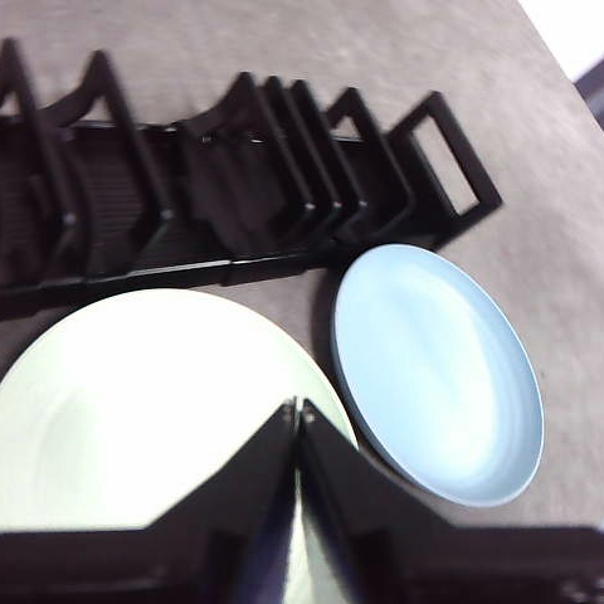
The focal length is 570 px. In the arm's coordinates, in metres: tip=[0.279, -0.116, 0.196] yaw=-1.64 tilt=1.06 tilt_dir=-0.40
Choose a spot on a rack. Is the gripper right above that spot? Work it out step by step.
Rack: pixel (176, 189)
Going straight down, the gripper lands at: (93, 580)
Error right in the image ≈ 0.005 m
Error up in the image ≈ 0.235 m
Image right, in the arm's axes = (cos(yaw), sin(yaw)) = (cos(-1.64), sin(-1.64)) = (-0.069, -0.998)
Image up, in the arm's axes = (-sin(yaw), cos(yaw)) = (0.998, -0.069)
Move = error right × image right + error up × image up = 0.005 × (-0.069, -0.998) + 0.235 × (0.998, -0.069) = (0.234, -0.021) m
New position = tip + move = (0.279, -0.116) + (0.234, -0.021) = (0.513, -0.137) m
Distance to move = √(0.234² + (-0.021)²) = 0.235 m
Lined up (within 0.02 m)? 0.235 ≥ 0.02, so no
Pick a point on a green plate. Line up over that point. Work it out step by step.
Green plate: pixel (139, 403)
Going straight down, the gripper lands at: (93, 580)
Error right in the image ≈ 0.006 m
Error up in the image ≈ 0.085 m
Image right, in the arm's axes = (cos(yaw), sin(yaw)) = (cos(-1.64), sin(-1.64)) = (-0.069, -0.998)
Image up, in the arm's axes = (-sin(yaw), cos(yaw)) = (0.998, -0.069)
Move = error right × image right + error up × image up = 0.006 × (-0.069, -0.998) + 0.085 × (0.998, -0.069) = (0.084, -0.012) m
New position = tip + move = (0.279, -0.116) + (0.084, -0.012) = (0.363, -0.128) m
Distance to move = √(0.084² + (-0.012)²) = 0.085 m
Already lined up (within 0.02 m)? 0.085 ≥ 0.02, so no
